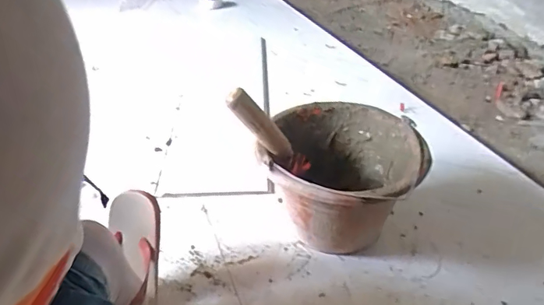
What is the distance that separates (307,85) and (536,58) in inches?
32.60

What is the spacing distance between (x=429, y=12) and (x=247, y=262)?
1.77m

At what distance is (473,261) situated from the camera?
28.84 inches

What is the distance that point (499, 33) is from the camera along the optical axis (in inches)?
68.50

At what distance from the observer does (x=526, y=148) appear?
1109 mm

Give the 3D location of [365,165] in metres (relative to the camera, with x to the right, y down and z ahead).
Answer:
(0.168, 0.023, 0.825)

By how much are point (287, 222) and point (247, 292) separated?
6.13 inches

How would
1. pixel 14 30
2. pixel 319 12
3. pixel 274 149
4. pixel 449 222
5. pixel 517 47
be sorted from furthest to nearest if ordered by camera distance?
pixel 319 12
pixel 517 47
pixel 449 222
pixel 274 149
pixel 14 30

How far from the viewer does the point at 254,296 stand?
682 millimetres

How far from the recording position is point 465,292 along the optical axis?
676 mm

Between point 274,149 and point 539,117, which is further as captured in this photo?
point 539,117

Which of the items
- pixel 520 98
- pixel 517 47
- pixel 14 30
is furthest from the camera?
pixel 517 47

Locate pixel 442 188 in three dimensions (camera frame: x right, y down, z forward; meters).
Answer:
(0.331, 0.070, 0.894)

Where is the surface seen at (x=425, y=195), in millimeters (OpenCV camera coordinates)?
(292, 83, 879)

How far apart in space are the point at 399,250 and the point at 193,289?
0.35m

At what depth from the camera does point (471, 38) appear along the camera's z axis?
5.696 ft

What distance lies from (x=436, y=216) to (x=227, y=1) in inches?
62.31

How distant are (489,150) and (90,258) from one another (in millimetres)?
879

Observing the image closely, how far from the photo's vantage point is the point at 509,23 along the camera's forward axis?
176.2 centimetres

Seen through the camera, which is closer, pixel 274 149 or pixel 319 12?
pixel 274 149

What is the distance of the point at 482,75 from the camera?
1.48 m

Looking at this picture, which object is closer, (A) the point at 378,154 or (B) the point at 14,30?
(B) the point at 14,30

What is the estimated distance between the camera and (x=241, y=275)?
0.71 metres
